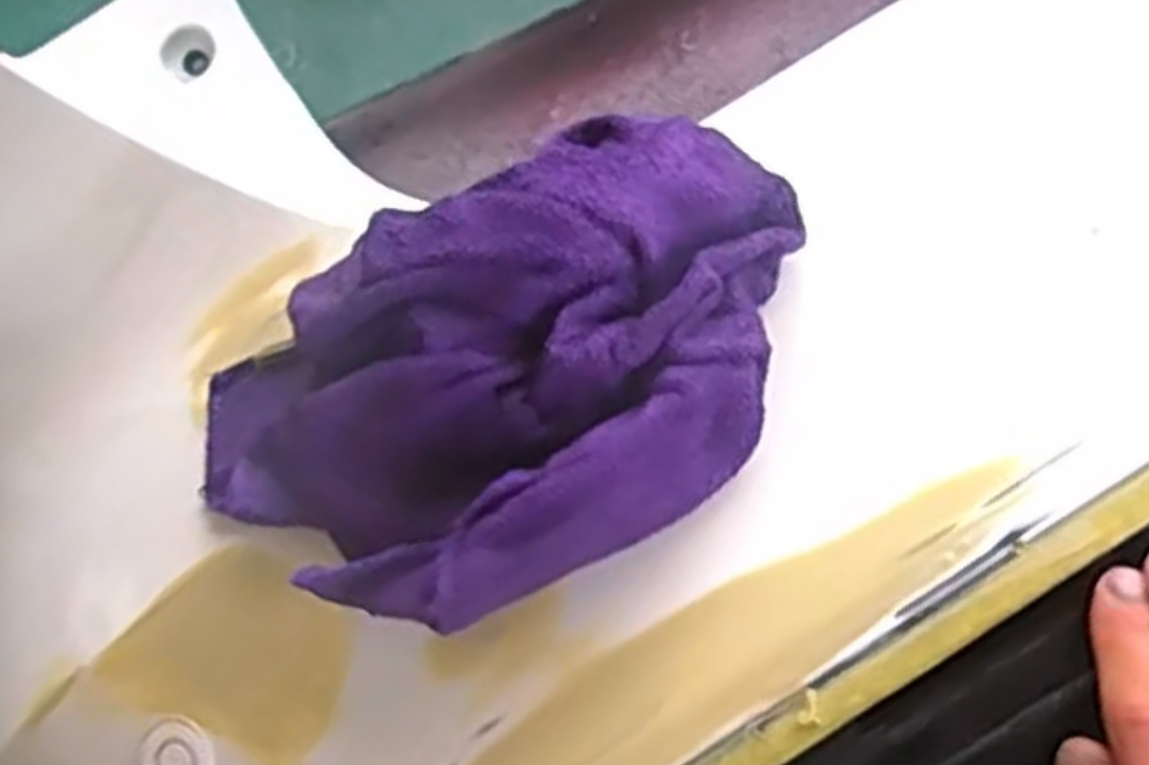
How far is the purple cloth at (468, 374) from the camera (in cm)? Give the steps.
Endpoints: (208, 508), (803, 218)
Actual size ≈ 20.2 cm
Size in pixels = √((803 − 208)² + (508 − 218)²) = 662 px
Focal length ≈ 1210 px
Depth = focal length × actual size ÷ size in pixels = 1210 × 20.2 ÷ 662 = 36.9 cm
